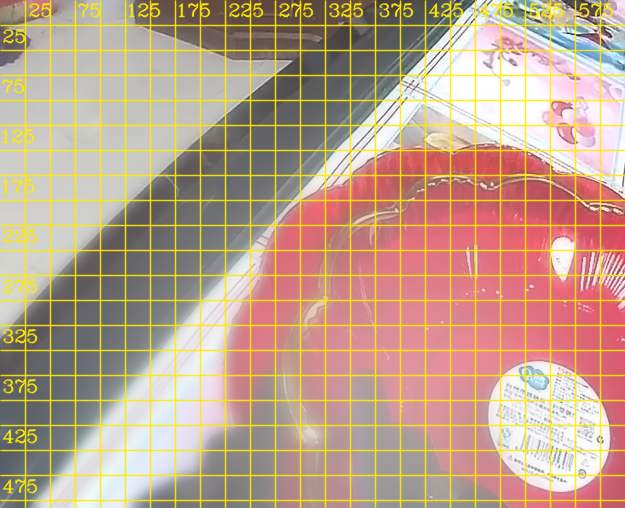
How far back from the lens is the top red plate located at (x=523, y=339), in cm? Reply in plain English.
In this image, the depth of the top red plate located at (x=523, y=339) is roughly 15.8 centimetres.
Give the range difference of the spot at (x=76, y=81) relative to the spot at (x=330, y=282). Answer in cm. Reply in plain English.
Compared with the spot at (x=330, y=282), the spot at (x=76, y=81) is farther from the lens by 126.3 centimetres.
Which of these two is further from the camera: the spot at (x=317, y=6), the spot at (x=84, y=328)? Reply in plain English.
For the spot at (x=317, y=6) versus the spot at (x=84, y=328), the deeper object is the spot at (x=317, y=6).
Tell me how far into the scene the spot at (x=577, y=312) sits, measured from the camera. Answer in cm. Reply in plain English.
Along the camera's viewing axis, the spot at (x=577, y=312) is 16.4 centimetres out.
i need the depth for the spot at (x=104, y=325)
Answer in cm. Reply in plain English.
The depth of the spot at (x=104, y=325) is 18.5 centimetres.
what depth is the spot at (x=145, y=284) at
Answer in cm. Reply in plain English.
The photo places the spot at (x=145, y=284) at a depth of 19.8 centimetres.
